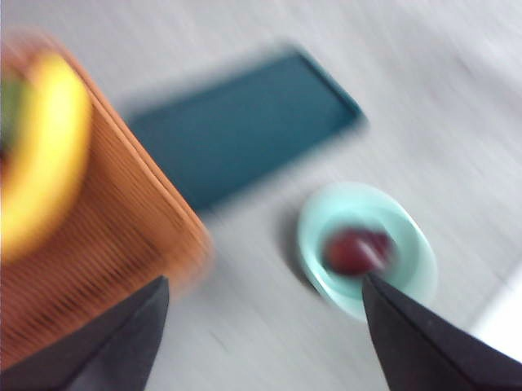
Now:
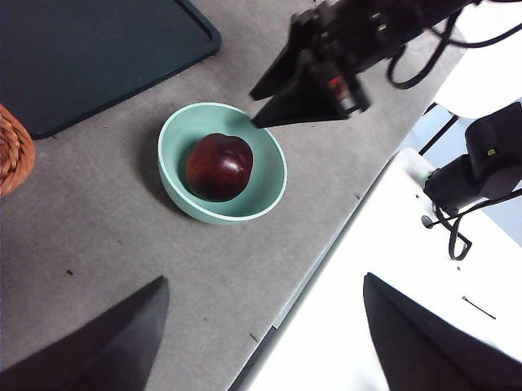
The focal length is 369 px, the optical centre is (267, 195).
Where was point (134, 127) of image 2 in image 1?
[281, 207]
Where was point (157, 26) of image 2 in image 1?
[304, 107]
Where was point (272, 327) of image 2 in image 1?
out of view
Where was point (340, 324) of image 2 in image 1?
out of view
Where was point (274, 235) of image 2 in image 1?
hidden
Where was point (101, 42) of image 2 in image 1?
[257, 128]
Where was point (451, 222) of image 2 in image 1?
out of view
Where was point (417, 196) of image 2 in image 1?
out of view
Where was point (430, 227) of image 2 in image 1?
out of view
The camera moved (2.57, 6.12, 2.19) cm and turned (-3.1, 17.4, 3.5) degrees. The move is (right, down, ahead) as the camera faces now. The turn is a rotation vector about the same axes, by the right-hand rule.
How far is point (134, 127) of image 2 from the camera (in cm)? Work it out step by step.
Same point in image 1: (281, 207)
Lens distortion: small
Without the rotation = (281, 207) rotated by (3.1, -17.4, -3.5) degrees = (167, 190)
Shift in y = 190 - 127 = 63 px
Pixels from centre = 190 - 195 = -5 px
Depth = (focal length · move down - pixels from centre · move ahead) / shift = (369 · 6.12 - (-5) · 2.19) / 63 = (2258.28 - (-10.95)) / 63 = 2269.23 / 63 = 36.0 cm
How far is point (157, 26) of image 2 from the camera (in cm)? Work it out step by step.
Same point in image 1: (304, 107)
Lens distortion: small
Without the rotation = (304, 107) rotated by (3.1, -17.4, -3.5) degrees = (184, 85)
Shift in y = 85 - 26 = 59 px
Pixels from centre = 85 - 195 = -110 px
Depth = (focal length · move down - pixels from centre · move ahead) / shift = (369 · 6.12 - (-110) · 2.19) / 59 = (2258.28 - (-240.9)) / 59 = 2499.18 / 59 = 42.4 cm
